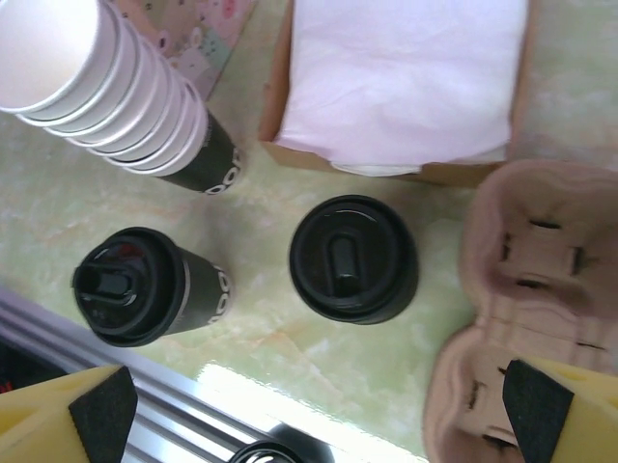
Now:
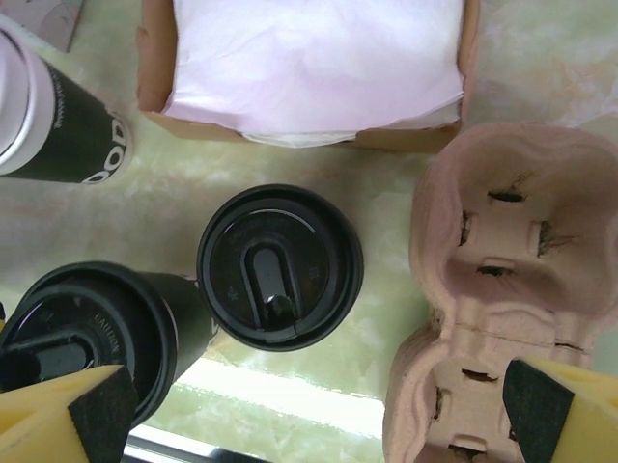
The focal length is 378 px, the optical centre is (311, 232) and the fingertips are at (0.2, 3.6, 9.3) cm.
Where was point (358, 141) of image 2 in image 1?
[421, 174]
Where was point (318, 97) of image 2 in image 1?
[392, 139]
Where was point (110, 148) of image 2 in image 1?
[229, 167]
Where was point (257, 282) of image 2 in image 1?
[334, 262]
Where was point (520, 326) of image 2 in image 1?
[547, 321]
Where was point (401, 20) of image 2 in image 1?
[464, 86]
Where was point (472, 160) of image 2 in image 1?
[512, 188]
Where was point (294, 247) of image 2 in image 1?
[366, 240]
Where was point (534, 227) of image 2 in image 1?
[569, 251]
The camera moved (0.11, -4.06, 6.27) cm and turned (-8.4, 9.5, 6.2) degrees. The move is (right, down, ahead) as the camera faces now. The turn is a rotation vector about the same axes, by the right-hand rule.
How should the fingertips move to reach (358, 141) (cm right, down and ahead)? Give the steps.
Same point in image 1: (421, 174)
Lens distortion: small
Without the rotation = (421, 174) rotated by (8.4, -9.5, -6.2) degrees = (348, 110)
Parallax in y = 110 - 141 = -31 px
Pixels from centre = 110 - 232 = -122 px
Depth = (focal length * move down - pixels from centre * move ahead) / parallax = (378 * (-4.06) - (-122) * 6.27) / (-31) = (-1534.68 - (-764.94)) / (-31) = -769.74 / (-31) = 24.8 cm
Right of the camera = (x - centre x) * depth / focal length = (358 - 311) * 24.8 / 378 = 3.1 cm
Down from the camera = (y - centre y) * depth / focal length = (141 - 232) * 24.8 / 378 = -6.0 cm
Offset = (right, down, depth) - fingertips = (3.1, -6.0, 24.8) - (0.2, 3.6, 9.3) = (2.9, -9.6, 15.5) cm
Between the fingers? no
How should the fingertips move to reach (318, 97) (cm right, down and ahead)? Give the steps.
Same point in image 1: (392, 139)
Lens distortion: small
Without the rotation = (392, 139) rotated by (8.4, -9.5, -6.2) degrees = (317, 75)
Parallax in y = 75 - 97 = -22 px
Pixels from centre = 75 - 232 = -157 px
Depth = (focal length * move down - pixels from centre * move ahead) / parallax = (378 * (-4.06) - (-157) * 6.27) / (-22) = (-1534.68 - (-984.39)) / (-22) = -550.29 / (-22) = 25.0 cm
Right of the camera = (x - centre x) * depth / focal length = (318 - 311) * 25.0 / 378 = 0.5 cm
Down from the camera = (y - centre y) * depth / focal length = (97 - 232) * 25.0 / 378 = -8.9 cm
Offset = (right, down, depth) - fingertips = (0.5, -8.9, 25.0) - (0.2, 3.6, 9.3) = (0.3, -12.5, 15.7) cm
Between the fingers? no
